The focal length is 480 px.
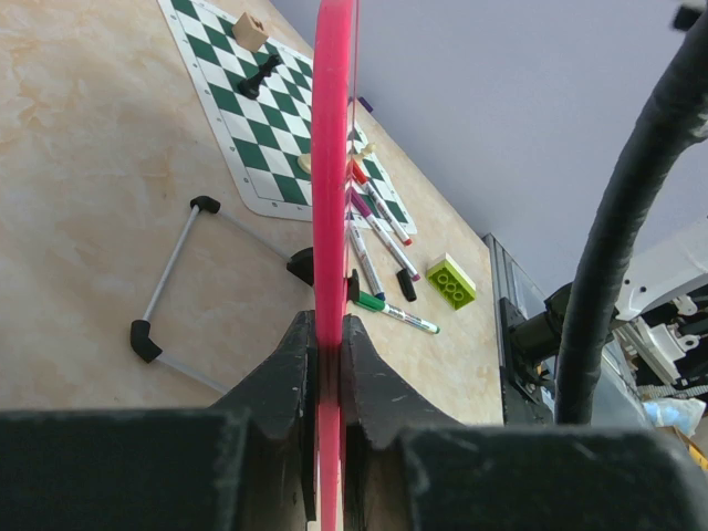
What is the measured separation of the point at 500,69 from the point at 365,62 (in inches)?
9.21

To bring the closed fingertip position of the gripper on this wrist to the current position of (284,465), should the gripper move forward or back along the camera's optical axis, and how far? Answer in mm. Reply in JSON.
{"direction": "back", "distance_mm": 84}

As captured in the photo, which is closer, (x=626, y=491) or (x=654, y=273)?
(x=626, y=491)

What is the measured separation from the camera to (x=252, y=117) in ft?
1.698

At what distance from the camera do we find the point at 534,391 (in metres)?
0.672

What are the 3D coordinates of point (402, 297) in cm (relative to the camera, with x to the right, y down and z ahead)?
(5.4, 3.6, 55.2)

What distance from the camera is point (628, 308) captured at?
1.989 feet

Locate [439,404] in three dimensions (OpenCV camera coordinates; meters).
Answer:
(0.086, 0.140, 0.488)

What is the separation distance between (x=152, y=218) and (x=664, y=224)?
0.908 m

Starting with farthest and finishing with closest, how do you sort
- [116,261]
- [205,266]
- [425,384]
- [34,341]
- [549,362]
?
[549,362], [425,384], [205,266], [116,261], [34,341]

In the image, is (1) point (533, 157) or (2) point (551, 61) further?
(1) point (533, 157)

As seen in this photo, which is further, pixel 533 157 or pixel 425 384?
pixel 533 157

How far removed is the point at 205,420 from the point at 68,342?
24.7 centimetres

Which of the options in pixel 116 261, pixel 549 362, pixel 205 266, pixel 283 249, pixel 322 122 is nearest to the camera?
pixel 322 122

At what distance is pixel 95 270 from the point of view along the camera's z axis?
0.900 ft

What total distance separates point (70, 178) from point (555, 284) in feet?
3.137

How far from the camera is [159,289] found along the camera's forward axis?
29.9 cm

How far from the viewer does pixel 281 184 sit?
0.486 meters

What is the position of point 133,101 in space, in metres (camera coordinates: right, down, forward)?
(-0.183, -0.136, 0.383)

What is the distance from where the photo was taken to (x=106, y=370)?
24.8cm

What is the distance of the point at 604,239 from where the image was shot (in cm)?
8.8

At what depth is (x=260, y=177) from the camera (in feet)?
1.516

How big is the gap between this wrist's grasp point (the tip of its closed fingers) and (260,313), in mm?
221

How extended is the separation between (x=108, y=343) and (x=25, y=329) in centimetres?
4.2

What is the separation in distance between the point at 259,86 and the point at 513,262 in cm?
65.0

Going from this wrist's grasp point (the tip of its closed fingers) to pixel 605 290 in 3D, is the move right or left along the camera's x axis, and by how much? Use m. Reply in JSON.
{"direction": "right", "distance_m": 0.056}

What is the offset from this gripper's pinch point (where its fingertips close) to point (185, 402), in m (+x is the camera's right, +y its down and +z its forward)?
(-0.090, 0.060, 0.123)
